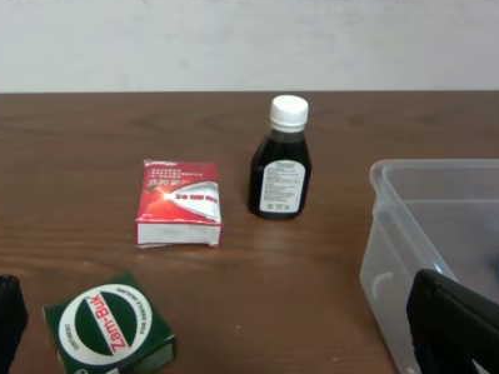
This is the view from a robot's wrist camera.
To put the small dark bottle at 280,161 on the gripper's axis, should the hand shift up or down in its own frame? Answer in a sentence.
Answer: In the gripper's frame, the vertical direction toward the small dark bottle at 280,161 is down.
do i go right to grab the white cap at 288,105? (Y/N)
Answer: Y
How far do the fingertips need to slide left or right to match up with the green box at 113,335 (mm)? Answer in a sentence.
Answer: In the left-right direction, the green box at 113,335 is displaced from the claw by 55 mm left.
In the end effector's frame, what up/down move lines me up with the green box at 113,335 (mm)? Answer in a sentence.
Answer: The gripper's vertical error to the green box at 113,335, expressed in its own frame, is 132 mm down.
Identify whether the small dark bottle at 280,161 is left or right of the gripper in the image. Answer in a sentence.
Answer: To bring the tool in line with the small dark bottle at 280,161, nudge it right.
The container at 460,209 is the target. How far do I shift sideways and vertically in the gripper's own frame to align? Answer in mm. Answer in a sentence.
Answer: To line the gripper up with the container at 460,209 in its own frame, it should move 182 mm right and 93 mm down.
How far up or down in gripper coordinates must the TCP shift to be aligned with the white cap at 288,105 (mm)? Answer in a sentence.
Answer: In the gripper's own frame, the vertical correction needed to align with the white cap at 288,105 is 40 mm down.
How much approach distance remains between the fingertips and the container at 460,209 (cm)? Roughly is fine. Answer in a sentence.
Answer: The container at 460,209 lies ahead of the gripper tips, along the gripper axis, by 17 cm.
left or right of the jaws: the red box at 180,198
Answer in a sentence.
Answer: From the hand's current position, the red box at 180,198 is to the left.
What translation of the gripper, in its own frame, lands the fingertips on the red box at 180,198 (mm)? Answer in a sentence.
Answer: In the end effector's frame, the offset from the fingertips to the red box at 180,198 is 22 mm left, 116 mm down and 220 mm forward.
